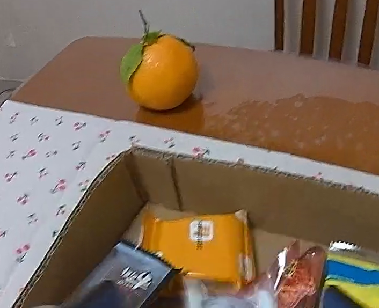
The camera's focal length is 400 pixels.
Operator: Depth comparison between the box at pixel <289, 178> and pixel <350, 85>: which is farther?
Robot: Pixel <350, 85>
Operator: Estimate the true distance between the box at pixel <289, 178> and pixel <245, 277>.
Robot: ~2.8 inches
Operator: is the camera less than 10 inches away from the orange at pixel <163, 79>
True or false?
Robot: False
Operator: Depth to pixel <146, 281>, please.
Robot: ~9.2 inches
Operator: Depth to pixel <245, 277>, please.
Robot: ~9.9 inches
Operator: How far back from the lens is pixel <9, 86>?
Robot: ~79.1 inches
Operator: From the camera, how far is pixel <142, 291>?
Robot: ~9.1 inches
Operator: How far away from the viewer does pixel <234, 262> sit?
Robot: ~10.1 inches
